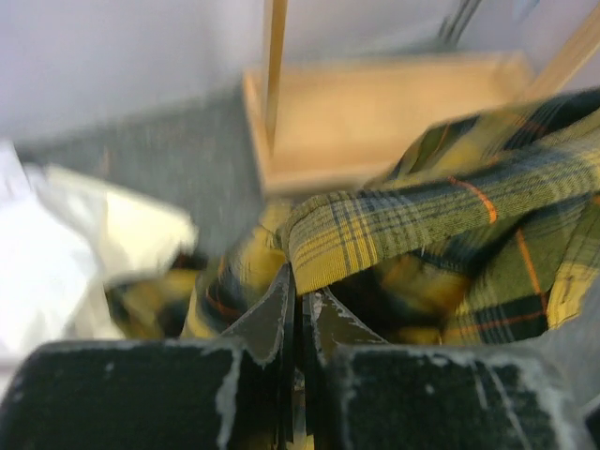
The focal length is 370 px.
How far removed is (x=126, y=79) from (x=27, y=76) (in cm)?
12.3

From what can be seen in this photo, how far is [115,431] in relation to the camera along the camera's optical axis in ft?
0.097

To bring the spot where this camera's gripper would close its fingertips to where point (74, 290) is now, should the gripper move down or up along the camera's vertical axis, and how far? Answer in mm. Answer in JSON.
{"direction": "down", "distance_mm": 52}

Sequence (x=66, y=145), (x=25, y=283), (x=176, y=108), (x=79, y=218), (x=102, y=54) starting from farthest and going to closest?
(x=176, y=108), (x=66, y=145), (x=102, y=54), (x=79, y=218), (x=25, y=283)

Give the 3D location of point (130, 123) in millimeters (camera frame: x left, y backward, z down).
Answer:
(298, -618, -172)

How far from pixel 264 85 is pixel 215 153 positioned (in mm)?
162

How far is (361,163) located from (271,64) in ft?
0.822

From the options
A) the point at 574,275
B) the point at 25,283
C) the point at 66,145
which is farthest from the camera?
the point at 66,145

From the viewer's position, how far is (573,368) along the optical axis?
0.536 meters

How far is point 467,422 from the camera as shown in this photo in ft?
0.098

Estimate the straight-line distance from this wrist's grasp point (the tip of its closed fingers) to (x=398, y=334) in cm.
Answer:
10.4

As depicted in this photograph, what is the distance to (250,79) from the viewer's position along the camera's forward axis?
64.3 cm

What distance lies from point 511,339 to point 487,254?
0.168 ft

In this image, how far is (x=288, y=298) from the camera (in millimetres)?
104

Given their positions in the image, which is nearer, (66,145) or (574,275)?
(574,275)

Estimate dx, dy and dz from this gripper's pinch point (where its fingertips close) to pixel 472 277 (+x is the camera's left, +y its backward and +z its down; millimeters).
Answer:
(-101, -67, 13)

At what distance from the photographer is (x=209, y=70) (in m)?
0.614

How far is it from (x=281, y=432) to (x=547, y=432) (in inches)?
2.01

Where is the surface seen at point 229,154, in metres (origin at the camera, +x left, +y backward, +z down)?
(0.129, -0.619, -0.119)

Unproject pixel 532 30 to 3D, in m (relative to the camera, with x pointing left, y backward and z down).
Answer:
(-0.446, -0.711, -0.381)

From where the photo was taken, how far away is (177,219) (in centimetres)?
54.3

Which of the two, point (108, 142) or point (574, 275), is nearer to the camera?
point (574, 275)

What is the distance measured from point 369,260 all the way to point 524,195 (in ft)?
0.187

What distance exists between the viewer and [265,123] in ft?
1.836

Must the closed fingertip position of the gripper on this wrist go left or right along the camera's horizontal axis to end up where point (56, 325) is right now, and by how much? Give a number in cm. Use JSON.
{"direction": "left", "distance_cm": 25.7}

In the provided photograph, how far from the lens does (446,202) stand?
0.121 m

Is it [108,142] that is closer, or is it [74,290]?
[74,290]
